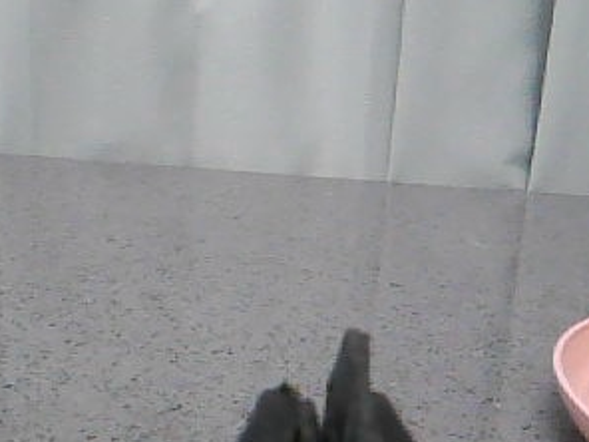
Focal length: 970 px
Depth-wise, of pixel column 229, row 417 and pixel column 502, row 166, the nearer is pixel column 229, row 417.
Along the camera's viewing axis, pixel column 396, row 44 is 74.7 centimetres out.
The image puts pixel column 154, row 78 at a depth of 75.8 centimetres.
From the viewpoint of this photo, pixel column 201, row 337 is 44.4 centimetres away.
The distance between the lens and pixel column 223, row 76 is 75.7 centimetres.
